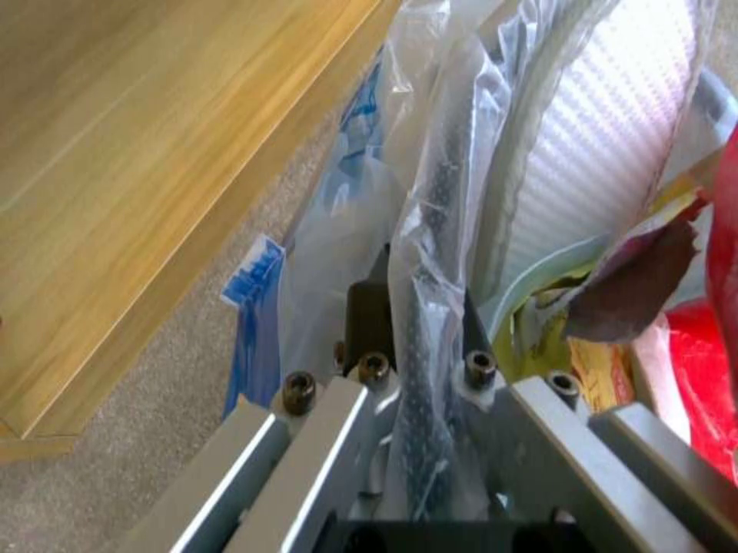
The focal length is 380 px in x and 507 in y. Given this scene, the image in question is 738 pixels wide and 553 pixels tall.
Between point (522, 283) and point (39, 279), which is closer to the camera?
point (522, 283)

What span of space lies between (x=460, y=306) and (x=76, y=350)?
33.8 cm

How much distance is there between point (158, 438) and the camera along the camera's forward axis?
38.9cm

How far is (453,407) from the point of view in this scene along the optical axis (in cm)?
9.9

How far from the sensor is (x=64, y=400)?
1.024ft

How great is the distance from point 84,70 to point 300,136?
228mm

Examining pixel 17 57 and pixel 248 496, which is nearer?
pixel 248 496

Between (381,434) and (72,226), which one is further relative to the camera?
(72,226)

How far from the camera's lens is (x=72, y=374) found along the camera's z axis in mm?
305

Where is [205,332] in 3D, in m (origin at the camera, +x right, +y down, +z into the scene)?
(-0.183, 0.046, 0.423)

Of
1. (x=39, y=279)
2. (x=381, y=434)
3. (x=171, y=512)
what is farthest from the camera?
(x=39, y=279)

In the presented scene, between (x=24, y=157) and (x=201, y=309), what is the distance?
186 mm

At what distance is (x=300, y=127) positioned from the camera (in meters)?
0.472

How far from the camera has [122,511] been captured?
0.370 metres

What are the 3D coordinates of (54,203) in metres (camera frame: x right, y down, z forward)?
(-0.279, -0.051, 0.332)

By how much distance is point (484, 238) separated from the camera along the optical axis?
13.8cm

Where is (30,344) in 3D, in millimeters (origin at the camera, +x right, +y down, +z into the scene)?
(-274, 40, 302)

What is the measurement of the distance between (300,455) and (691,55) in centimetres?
16.7

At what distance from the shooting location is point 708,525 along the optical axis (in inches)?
2.38

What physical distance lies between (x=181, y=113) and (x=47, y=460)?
0.289 m

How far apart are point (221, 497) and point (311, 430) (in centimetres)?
2.0

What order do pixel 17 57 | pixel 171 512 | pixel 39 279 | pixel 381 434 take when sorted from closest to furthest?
1. pixel 171 512
2. pixel 381 434
3. pixel 39 279
4. pixel 17 57

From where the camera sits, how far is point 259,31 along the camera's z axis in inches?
16.58
